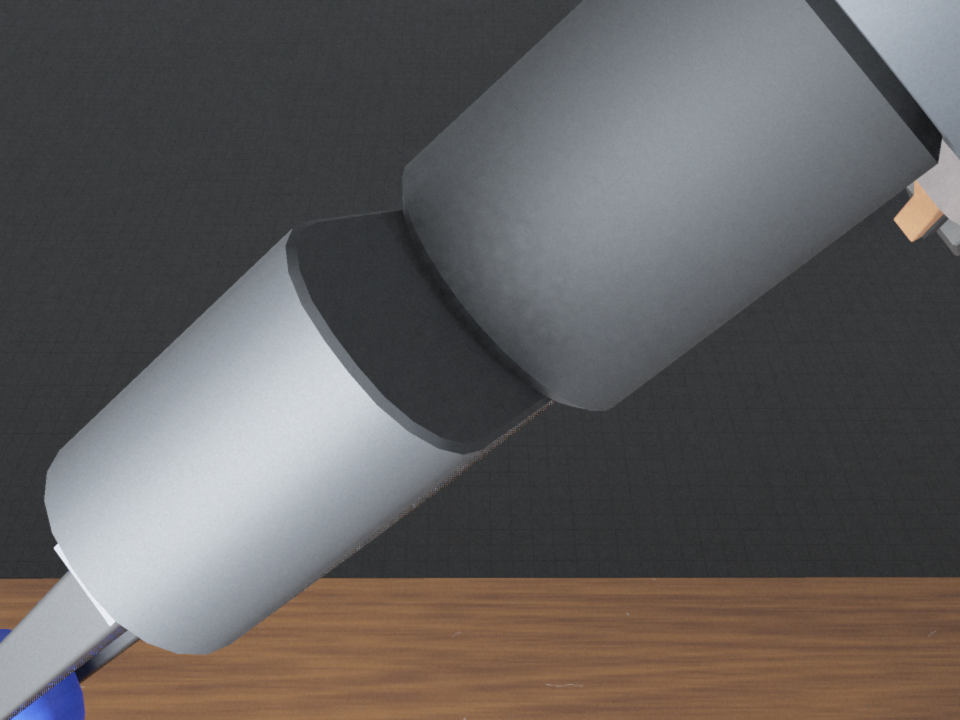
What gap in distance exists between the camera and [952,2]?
15.1 centimetres

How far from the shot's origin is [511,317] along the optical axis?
0.19 metres

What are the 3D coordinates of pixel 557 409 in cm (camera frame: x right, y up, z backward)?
(15.3, -9.8, -233.9)

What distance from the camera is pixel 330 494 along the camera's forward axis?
164 millimetres

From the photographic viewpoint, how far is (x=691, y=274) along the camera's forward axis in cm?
18.2

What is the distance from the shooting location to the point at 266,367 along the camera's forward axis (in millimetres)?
160

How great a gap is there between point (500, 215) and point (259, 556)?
2.50 inches

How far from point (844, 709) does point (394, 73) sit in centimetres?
309.4

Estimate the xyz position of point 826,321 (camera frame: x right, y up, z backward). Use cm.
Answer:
(75.6, 8.4, -257.7)

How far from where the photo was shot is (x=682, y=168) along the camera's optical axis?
17.4cm

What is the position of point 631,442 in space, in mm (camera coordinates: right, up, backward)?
(290, -158, -2262)

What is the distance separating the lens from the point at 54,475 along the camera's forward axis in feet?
0.60

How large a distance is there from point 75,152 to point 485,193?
3.22 m

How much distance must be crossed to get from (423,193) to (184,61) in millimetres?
3674

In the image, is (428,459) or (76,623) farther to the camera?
(76,623)

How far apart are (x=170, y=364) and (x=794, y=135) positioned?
96 mm

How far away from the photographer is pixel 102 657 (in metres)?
0.29

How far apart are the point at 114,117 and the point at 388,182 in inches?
34.52

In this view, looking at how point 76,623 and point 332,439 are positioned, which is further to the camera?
point 76,623

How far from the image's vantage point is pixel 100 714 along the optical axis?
716 millimetres
